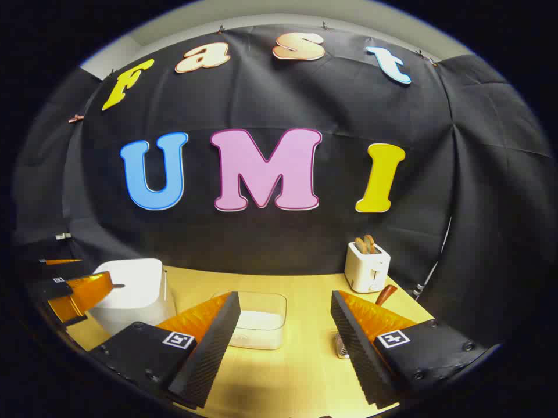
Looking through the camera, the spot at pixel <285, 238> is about 68.4 centimetres away.
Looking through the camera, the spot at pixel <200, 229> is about 66.4 centimetres away.
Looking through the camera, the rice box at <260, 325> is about 41.2 centimetres away.
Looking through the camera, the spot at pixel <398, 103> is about 48.7 centimetres away.
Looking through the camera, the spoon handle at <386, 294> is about 31.7 centimetres away.
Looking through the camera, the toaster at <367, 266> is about 55.0 centimetres away.
